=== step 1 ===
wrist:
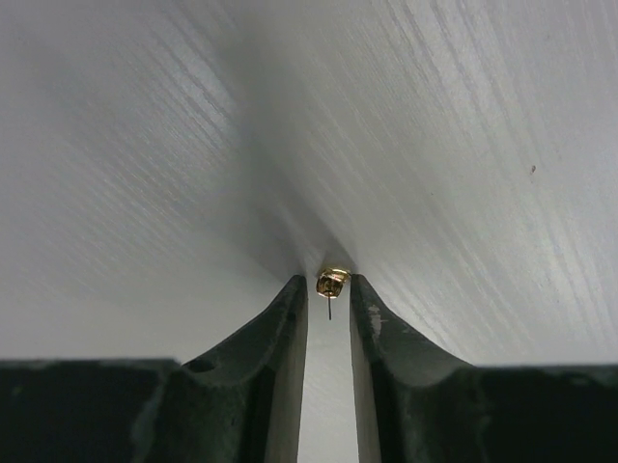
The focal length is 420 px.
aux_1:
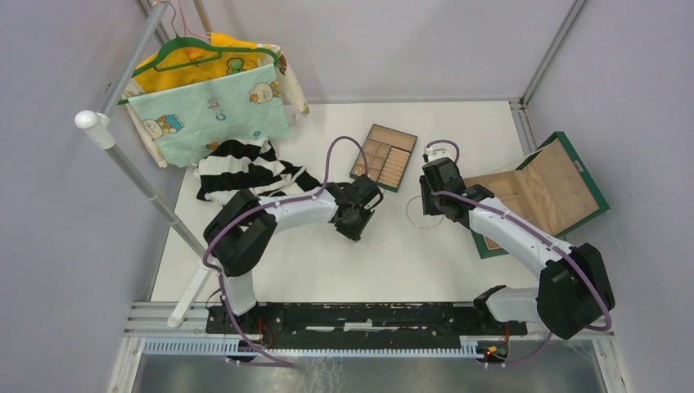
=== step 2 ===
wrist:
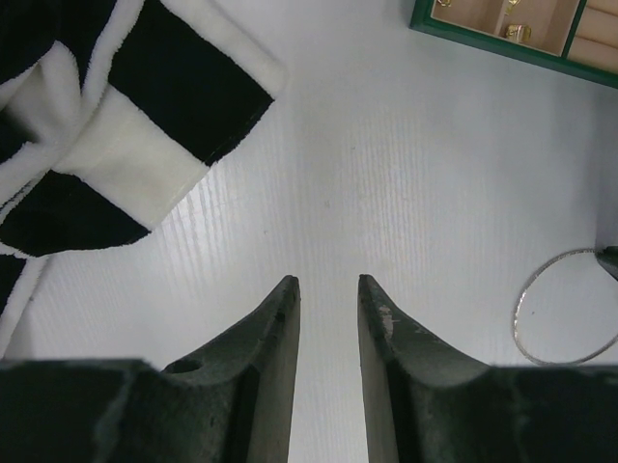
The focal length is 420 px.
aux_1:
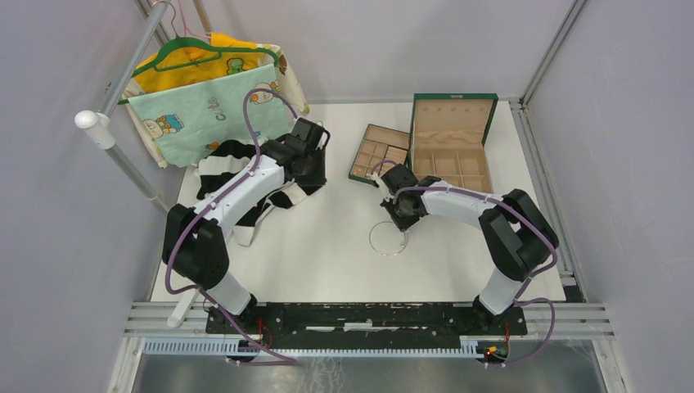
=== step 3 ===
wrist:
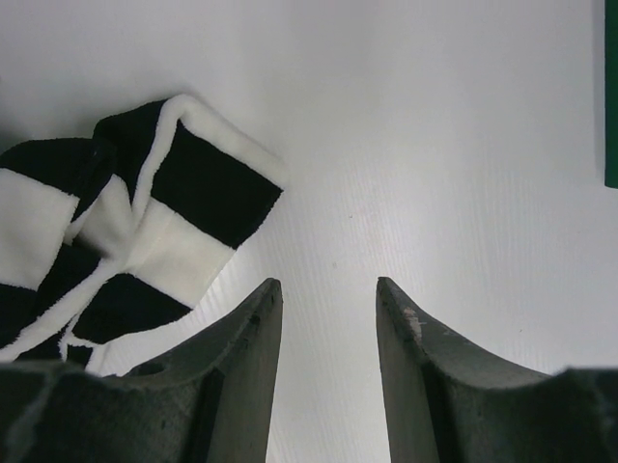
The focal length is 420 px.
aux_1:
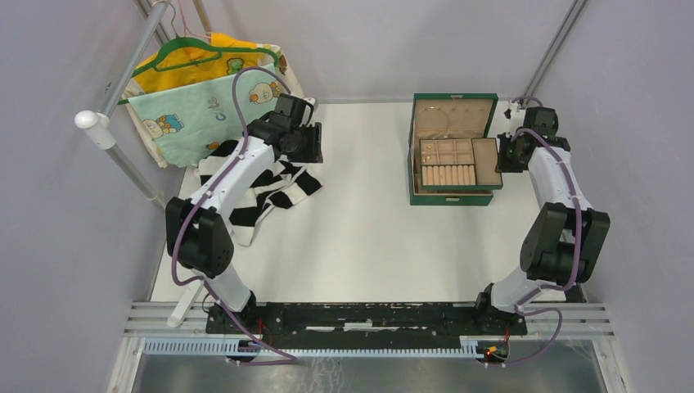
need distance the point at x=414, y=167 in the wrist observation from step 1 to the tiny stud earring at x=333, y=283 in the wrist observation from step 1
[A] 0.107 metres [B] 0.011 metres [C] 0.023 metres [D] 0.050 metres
D
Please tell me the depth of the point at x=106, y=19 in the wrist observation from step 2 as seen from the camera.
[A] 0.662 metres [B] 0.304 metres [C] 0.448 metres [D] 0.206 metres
D
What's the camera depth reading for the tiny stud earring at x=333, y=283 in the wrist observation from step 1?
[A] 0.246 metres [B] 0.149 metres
B
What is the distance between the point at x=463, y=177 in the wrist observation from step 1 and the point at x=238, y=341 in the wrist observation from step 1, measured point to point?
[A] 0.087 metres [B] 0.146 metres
A
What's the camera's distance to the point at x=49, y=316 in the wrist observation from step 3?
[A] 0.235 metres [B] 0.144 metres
A
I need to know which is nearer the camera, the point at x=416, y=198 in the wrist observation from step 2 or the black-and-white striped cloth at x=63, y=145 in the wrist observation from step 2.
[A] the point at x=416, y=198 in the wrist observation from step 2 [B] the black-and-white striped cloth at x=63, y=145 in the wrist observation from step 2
B
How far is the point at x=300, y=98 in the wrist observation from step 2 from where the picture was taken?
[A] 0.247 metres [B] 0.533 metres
A
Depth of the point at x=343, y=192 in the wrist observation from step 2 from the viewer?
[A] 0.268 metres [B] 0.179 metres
A
